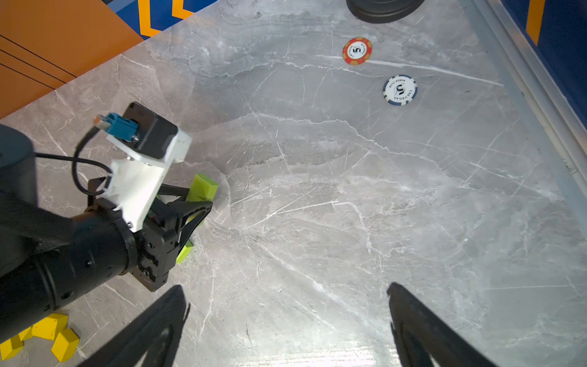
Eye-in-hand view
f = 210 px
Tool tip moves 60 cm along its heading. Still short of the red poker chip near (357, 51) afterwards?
No
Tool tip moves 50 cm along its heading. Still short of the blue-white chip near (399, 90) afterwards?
No
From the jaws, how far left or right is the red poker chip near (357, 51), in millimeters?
Right by 99 mm
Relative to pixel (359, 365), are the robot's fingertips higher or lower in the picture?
Higher
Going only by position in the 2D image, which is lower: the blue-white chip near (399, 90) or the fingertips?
The fingertips
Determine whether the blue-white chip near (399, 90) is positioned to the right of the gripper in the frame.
Yes
